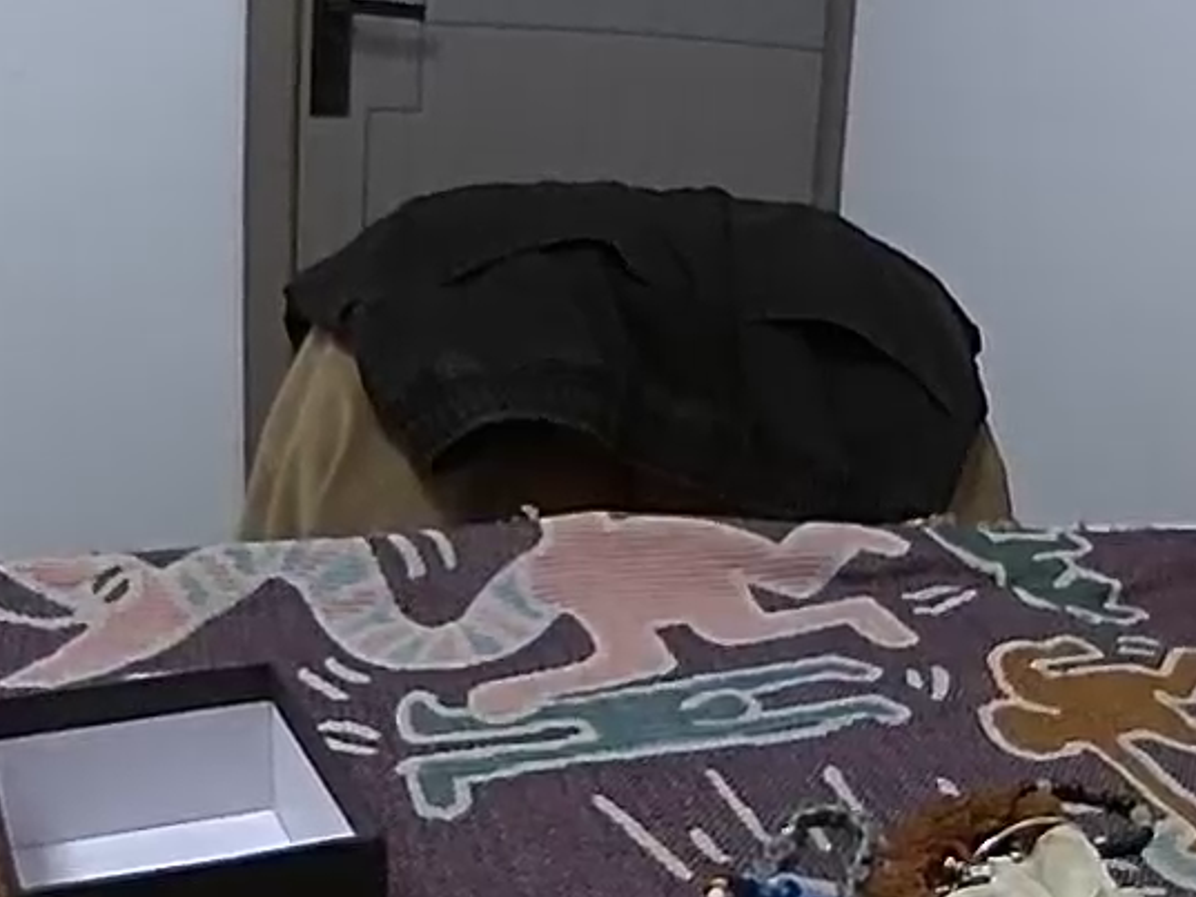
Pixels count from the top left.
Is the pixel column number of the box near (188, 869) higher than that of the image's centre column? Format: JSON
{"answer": "no"}
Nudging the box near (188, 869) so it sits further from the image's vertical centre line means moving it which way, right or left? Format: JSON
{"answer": "left"}
